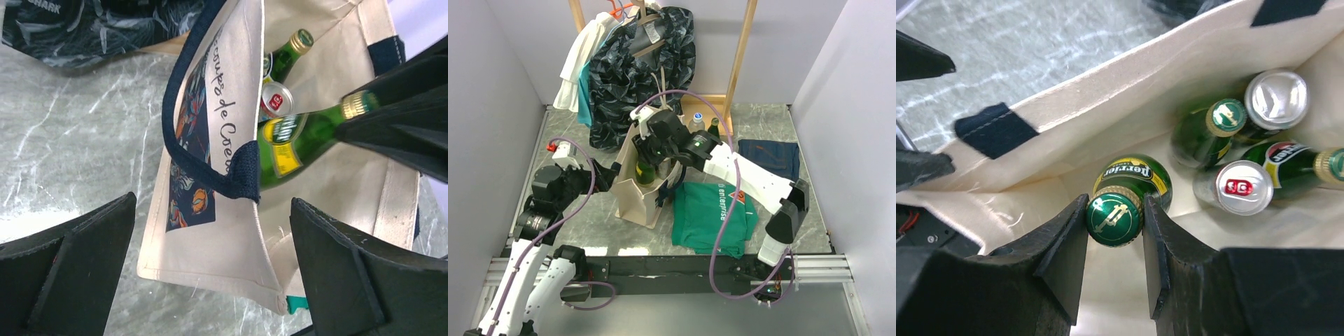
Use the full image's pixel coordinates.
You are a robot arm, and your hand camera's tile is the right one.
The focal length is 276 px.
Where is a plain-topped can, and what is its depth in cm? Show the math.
Position in the image: (1276, 99)
Endpoints: (1253, 79), (1279, 133)
Span in the image = √((1279 - 1253)² + (133 - 79)²) = 60 px
True span ≈ 5.3 cm
Depth = focal length × true span / span in the image = 276 × 5.3 / 60 = 24.4 cm
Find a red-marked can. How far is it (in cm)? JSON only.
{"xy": [1239, 188], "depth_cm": 25.6}
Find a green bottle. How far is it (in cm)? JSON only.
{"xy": [1132, 176], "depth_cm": 18.0}
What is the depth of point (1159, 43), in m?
0.149
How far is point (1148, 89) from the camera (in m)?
0.197
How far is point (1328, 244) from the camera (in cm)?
18.4
